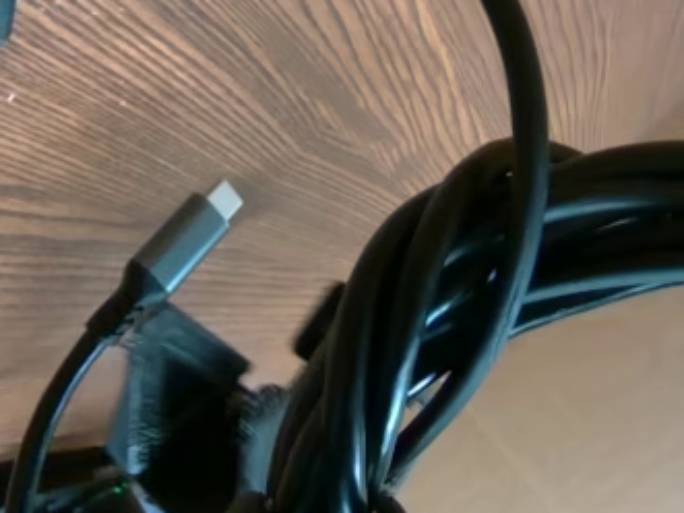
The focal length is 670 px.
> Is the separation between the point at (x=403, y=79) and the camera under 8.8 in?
no
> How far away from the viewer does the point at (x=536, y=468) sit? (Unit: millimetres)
923 mm
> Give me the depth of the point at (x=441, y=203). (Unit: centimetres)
8.4 cm
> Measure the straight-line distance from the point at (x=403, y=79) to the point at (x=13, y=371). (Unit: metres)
0.257 m
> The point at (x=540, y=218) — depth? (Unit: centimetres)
8.3 cm
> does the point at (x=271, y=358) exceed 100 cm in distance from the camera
no
